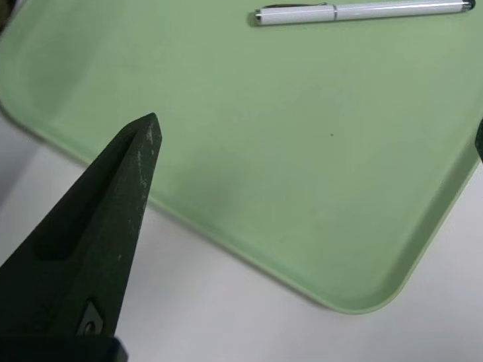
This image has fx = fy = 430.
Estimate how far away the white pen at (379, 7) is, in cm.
27.0
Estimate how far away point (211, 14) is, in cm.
24.8
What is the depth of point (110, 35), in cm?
24.0
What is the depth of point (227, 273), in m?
0.256
